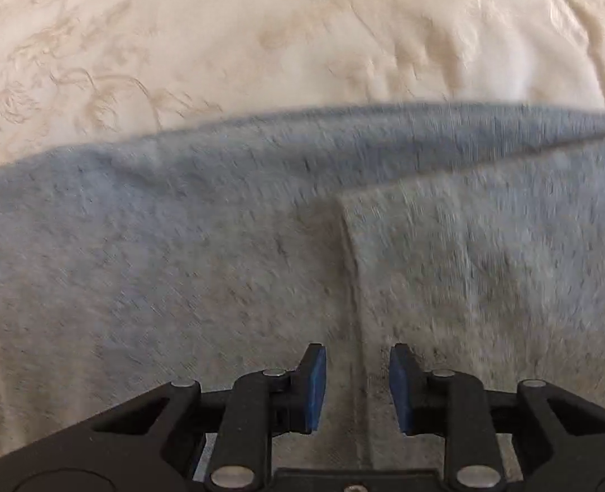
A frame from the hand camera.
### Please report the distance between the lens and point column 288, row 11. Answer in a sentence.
The z-distance from the camera to point column 288, row 11 is 228 millimetres.

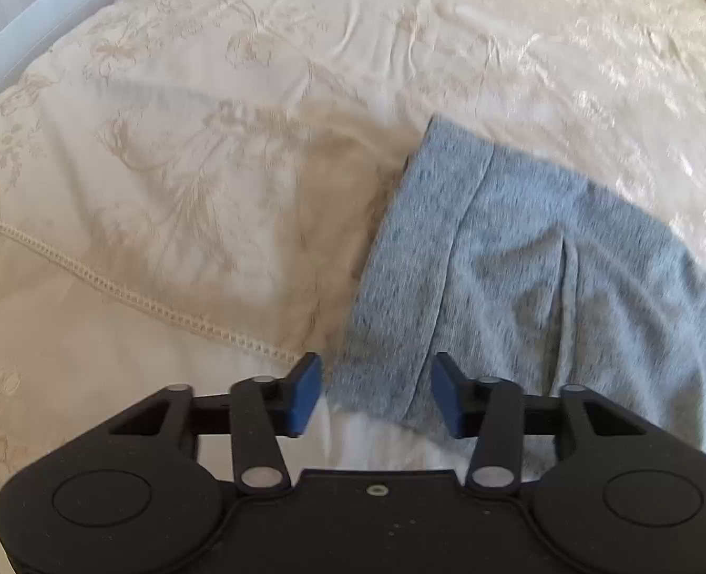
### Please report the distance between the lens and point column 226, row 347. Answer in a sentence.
The z-distance from the camera to point column 226, row 347 is 164 millimetres.

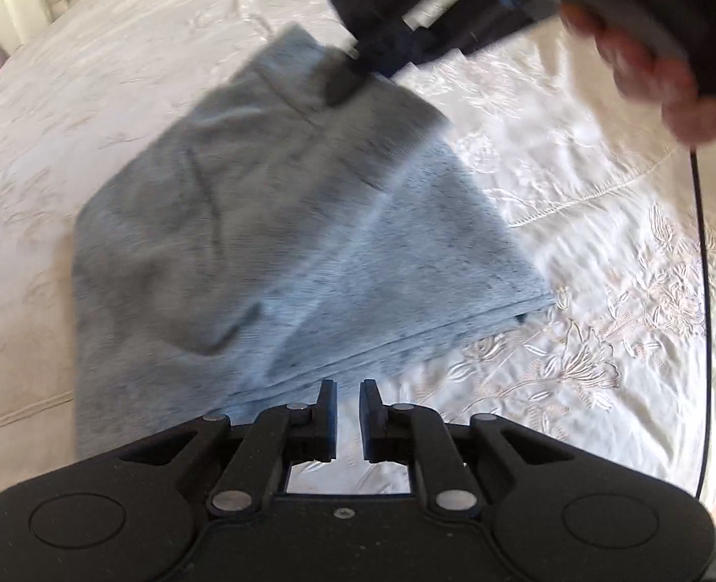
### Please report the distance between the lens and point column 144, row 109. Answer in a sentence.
The z-distance from the camera to point column 144, row 109 is 387 millimetres.

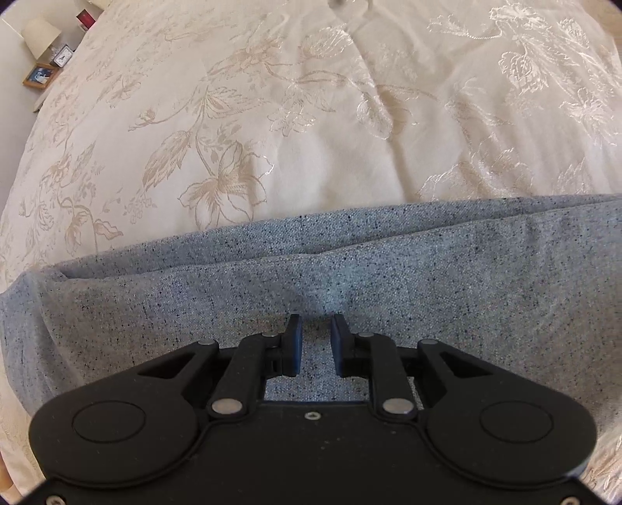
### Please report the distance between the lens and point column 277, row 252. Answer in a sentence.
The z-distance from the camera to point column 277, row 252 is 170 millimetres.

